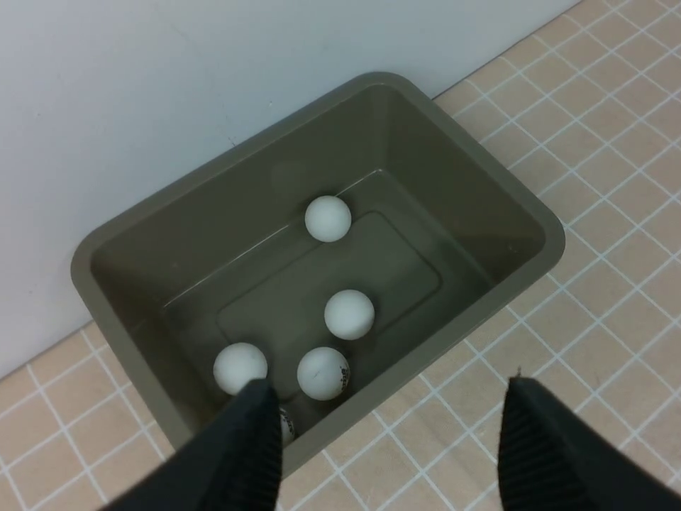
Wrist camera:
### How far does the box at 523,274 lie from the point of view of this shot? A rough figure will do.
roughly 45 cm

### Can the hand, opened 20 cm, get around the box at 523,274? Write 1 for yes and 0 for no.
0

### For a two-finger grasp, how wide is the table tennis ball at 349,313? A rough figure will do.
roughly 4 cm

